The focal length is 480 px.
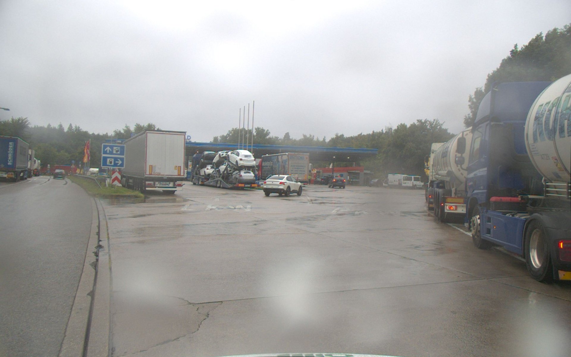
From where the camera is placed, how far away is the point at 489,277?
756cm

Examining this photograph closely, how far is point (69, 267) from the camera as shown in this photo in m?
7.47

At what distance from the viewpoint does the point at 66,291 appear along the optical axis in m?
5.98

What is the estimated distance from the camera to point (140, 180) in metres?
30.1

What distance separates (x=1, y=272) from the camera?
22.6 ft

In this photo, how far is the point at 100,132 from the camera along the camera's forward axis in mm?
32520

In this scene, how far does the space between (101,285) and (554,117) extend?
23.5 ft

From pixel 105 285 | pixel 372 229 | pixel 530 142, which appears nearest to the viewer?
pixel 105 285

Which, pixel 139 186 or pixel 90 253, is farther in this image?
pixel 139 186

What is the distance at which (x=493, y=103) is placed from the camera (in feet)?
34.2

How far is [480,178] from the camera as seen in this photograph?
10787 mm

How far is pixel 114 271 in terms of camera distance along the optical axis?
7.25 metres

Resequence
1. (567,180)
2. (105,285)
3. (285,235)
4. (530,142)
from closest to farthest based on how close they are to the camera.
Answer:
(105,285) → (567,180) → (530,142) → (285,235)

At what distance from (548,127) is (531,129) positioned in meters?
0.70

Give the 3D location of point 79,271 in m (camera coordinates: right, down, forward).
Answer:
(-3.20, 1.38, 7.30)

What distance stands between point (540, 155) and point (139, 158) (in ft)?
95.3

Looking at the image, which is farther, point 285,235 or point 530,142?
point 285,235

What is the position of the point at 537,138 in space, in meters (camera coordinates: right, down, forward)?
(4.23, -0.61, 8.20)

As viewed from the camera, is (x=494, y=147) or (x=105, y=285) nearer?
(x=105, y=285)

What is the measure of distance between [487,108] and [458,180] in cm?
578

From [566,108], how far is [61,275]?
25.7 feet

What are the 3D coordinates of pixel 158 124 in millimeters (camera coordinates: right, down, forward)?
(-8479, -3140, 30877)

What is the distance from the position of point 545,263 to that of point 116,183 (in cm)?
2648
